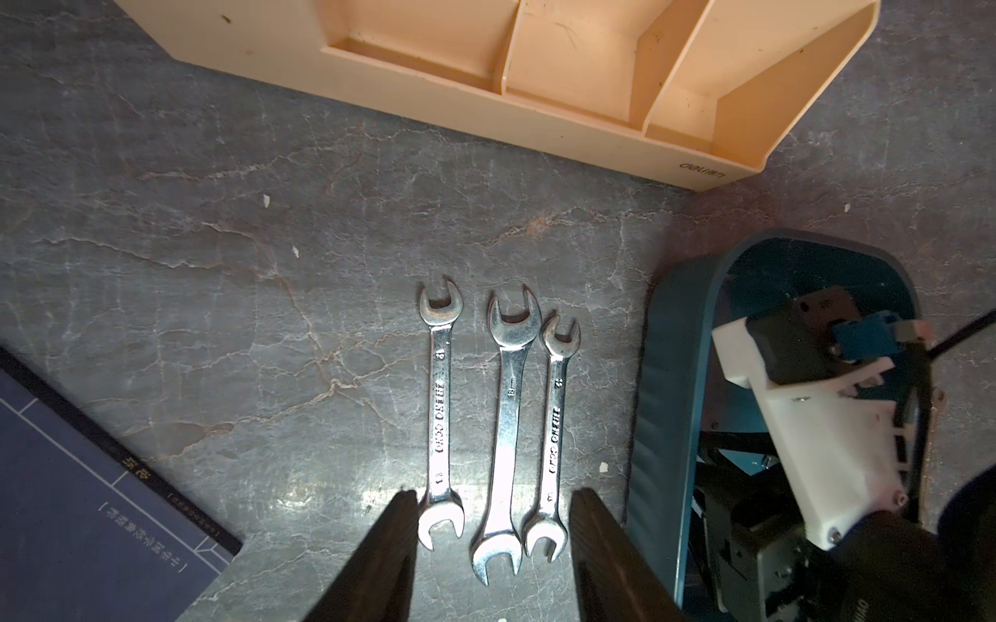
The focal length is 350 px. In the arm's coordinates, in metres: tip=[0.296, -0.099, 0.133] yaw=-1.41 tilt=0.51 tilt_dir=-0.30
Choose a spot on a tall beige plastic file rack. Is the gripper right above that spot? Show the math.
Tall beige plastic file rack: at (659, 89)
Going straight down, the gripper lands at: (446, 395)
Offset right in the image ≈ 0.104 m
Offset up in the image ≈ 0.153 m
Image right, in the arm's axes = (cos(yaw), sin(yaw)) = (cos(-1.41), sin(-1.41)) = (0.160, -0.987)
Image up, in the arm's axes = (-sin(yaw), cos(yaw)) = (0.987, 0.160)
Move = offset right * image right + offset up * image up = 0.104 * (0.160, -0.987) + 0.153 * (0.987, 0.160) = (0.168, -0.078) m
Target = tip + move = (0.296, -0.099) + (0.168, -0.078) = (0.464, -0.177) m
Distance to move = sqrt(0.168^2 + (-0.078)^2) = 0.185 m
Lined up (within 0.02 m)? 0.185 >= 0.02, so no
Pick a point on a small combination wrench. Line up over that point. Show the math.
Small combination wrench: at (441, 508)
Going straight down, the gripper lands at: (446, 395)
Offset right in the image ≈ -0.003 m
Offset up in the image ≈ -0.066 m
Image right, in the arm's axes = (cos(yaw), sin(yaw)) = (cos(-1.41), sin(-1.41)) = (0.160, -0.987)
Image up, in the arm's axes = (-sin(yaw), cos(yaw)) = (0.987, 0.160)
Move = offset right * image right + offset up * image up = -0.003 * (0.160, -0.987) + (-0.066) * (0.987, 0.160) = (-0.066, -0.008) m
Target = tip + move = (0.296, -0.099) + (-0.066, -0.008) = (0.230, -0.107) m
Distance to move = sqrt((-0.066)^2 + (-0.008)^2) = 0.066 m
Lined up to begin with (within 0.02 m)? 0.066 >= 0.02, so no
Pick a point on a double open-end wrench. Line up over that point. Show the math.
Double open-end wrench: at (499, 540)
Going straight down, the gripper lands at: (446, 395)
Offset right in the image ≈ 0.034 m
Offset up in the image ≈ -0.091 m
Image right, in the arm's axes = (cos(yaw), sin(yaw)) = (cos(-1.41), sin(-1.41)) = (0.160, -0.987)
Image up, in the arm's axes = (-sin(yaw), cos(yaw)) = (0.987, 0.160)
Move = offset right * image right + offset up * image up = 0.034 * (0.160, -0.987) + (-0.091) * (0.987, 0.160) = (-0.084, -0.048) m
Target = tip + move = (0.296, -0.099) + (-0.084, -0.048) = (0.212, -0.147) m
Distance to move = sqrt((-0.084)^2 + (-0.048)^2) = 0.097 m
Lined up to begin with (within 0.02 m)? 0.097 >= 0.02, so no
